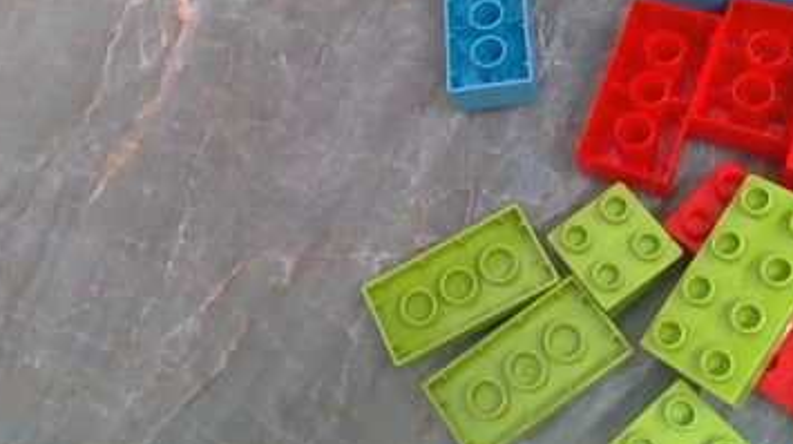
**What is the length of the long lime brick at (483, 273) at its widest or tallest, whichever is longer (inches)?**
Approximately 2.5 in.

